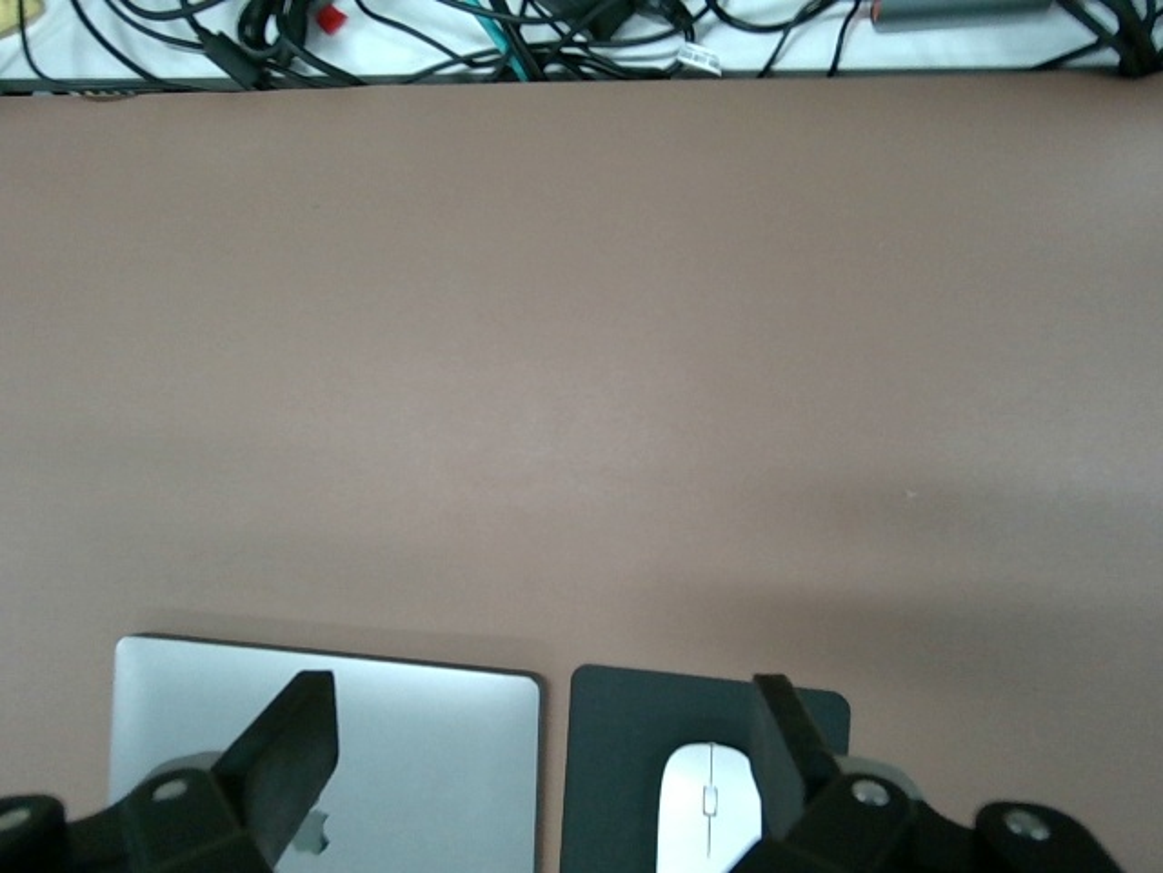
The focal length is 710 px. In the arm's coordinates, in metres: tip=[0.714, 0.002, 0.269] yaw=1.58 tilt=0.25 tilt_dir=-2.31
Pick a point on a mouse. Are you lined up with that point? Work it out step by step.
Mouse: pixel (709, 799)
Where the gripper would land: (652, 579)
Error right in the picture ~ 0.030 m
Error up in the picture ~ -0.120 m
Picture right, in the arm's axes = (cos(yaw), sin(yaw)) = (cos(1.58), sin(1.58)) = (-0.009, 1.000)
Picture up, in the arm's axes = (-sin(yaw), cos(yaw)) = (-1.000, -0.009)
Move = error right * picture right + error up * picture up = 0.030 * (-0.009, 1.000) + (-0.120) * (-1.000, -0.009) = (0.120, 0.031) m
Target = tip + move = (0.714, 0.002) + (0.120, 0.031) = (0.834, 0.033) m
Length of the move = sqrt(0.120**2 + 0.031**2) = 0.124 m
Lined up (within 0.02 m)? 0.124 >= 0.02, so no
